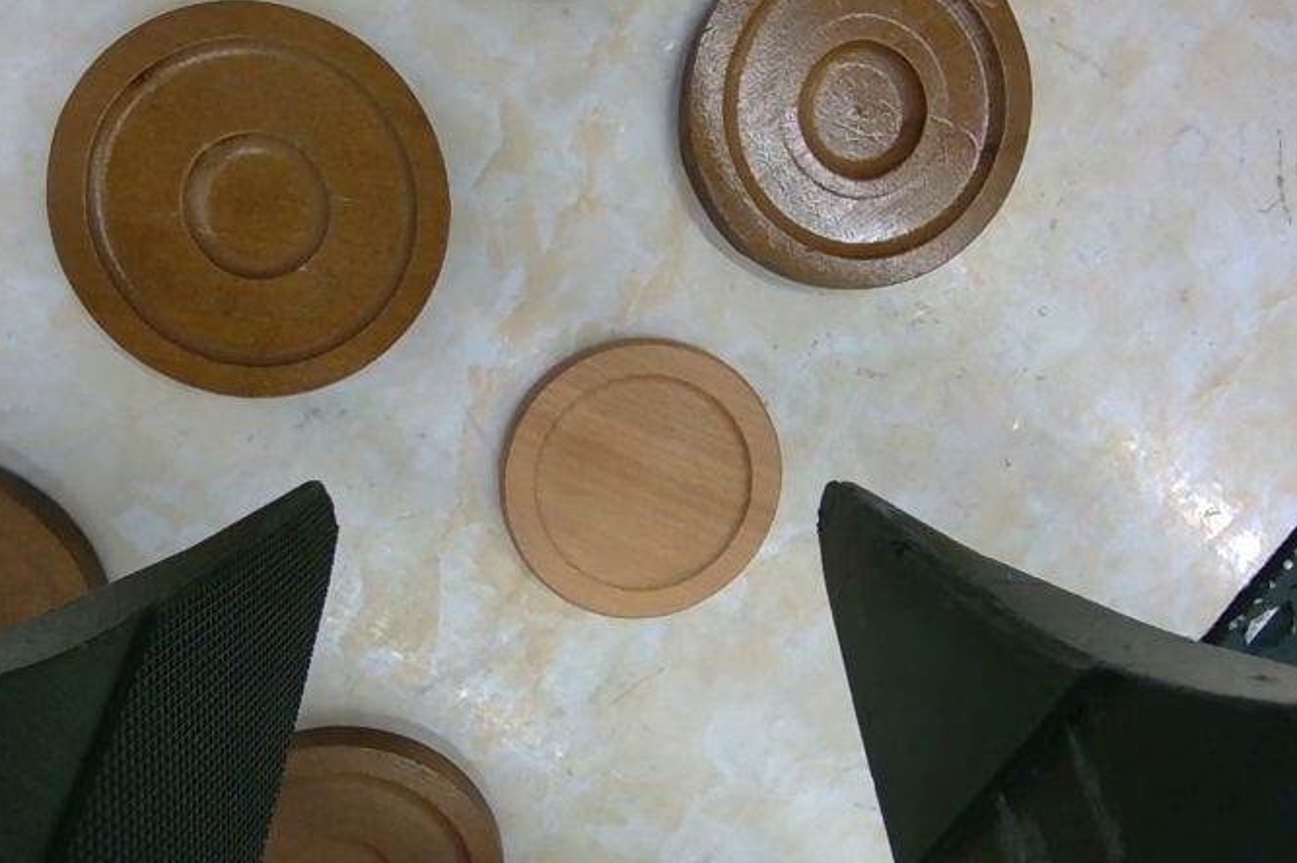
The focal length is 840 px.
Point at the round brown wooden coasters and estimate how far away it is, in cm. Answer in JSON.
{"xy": [247, 197], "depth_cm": 23.8}
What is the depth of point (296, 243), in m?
0.242
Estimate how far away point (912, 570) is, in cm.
10.8
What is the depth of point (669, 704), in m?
0.283
